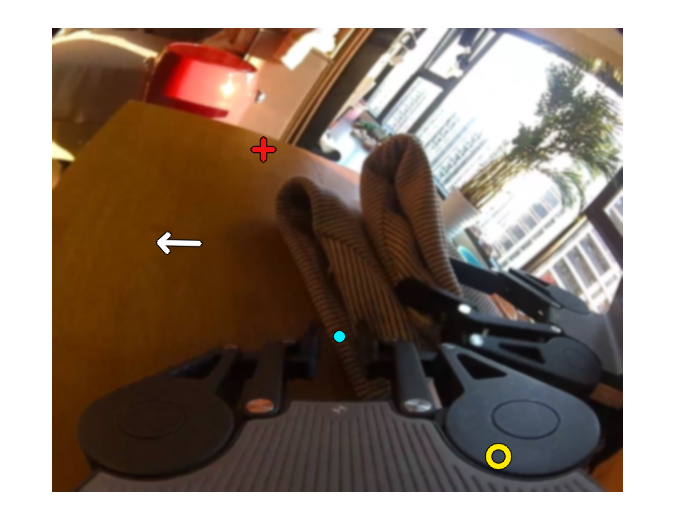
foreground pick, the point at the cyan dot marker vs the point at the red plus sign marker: point at the cyan dot marker
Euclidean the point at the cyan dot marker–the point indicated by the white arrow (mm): 128
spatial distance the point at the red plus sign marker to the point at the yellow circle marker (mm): 330
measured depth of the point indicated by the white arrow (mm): 142
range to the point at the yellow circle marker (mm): 39
